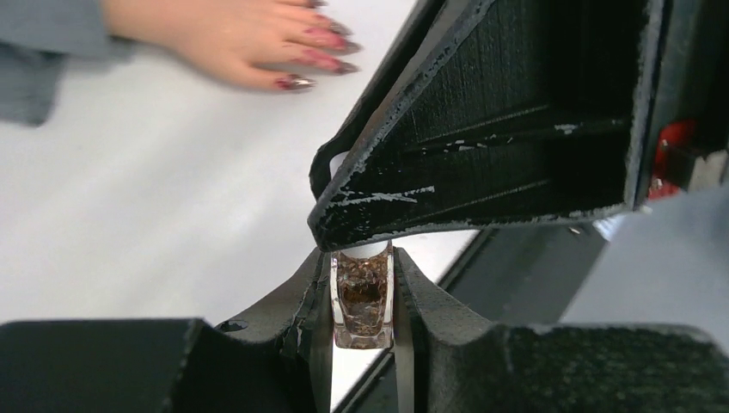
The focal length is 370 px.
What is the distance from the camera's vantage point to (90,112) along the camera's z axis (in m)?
0.30

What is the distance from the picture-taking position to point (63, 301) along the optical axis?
28.0cm

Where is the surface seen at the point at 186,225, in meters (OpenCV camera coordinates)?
(-0.155, 0.013, 0.315)

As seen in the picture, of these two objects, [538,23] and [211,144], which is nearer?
[538,23]

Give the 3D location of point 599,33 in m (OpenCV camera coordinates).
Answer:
(0.047, -0.036, 0.075)

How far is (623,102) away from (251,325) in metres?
0.09

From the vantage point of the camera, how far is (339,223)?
4.07 inches

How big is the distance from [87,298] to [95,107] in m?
0.15

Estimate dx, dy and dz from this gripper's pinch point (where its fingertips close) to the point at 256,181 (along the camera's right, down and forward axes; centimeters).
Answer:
(-10.1, -4.4, 18.9)

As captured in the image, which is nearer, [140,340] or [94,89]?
[140,340]

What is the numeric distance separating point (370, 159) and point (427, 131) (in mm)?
16

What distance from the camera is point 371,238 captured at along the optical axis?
106mm

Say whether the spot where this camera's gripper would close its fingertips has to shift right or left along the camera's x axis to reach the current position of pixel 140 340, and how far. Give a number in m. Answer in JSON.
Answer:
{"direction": "left", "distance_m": 0.019}

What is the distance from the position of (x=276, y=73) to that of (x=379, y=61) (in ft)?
0.38

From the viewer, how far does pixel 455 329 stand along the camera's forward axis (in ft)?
0.24

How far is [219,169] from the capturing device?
32.9 centimetres

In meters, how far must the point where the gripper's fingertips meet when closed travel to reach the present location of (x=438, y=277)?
0.25

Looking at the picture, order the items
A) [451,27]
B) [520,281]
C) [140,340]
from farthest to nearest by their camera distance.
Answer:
1. [520,281]
2. [451,27]
3. [140,340]

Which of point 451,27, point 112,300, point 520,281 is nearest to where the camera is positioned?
point 451,27

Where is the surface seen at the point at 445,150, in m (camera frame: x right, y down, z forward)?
(0.019, -0.015, 0.092)

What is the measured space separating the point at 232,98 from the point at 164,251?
0.15 meters

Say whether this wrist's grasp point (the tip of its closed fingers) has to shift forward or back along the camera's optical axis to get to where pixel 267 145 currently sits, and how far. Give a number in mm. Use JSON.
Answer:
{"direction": "forward", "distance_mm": 197}

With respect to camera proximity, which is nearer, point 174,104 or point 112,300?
point 112,300

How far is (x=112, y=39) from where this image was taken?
314mm

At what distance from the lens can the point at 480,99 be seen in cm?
8.7

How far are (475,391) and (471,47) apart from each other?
0.07 m

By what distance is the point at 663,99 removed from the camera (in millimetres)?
76
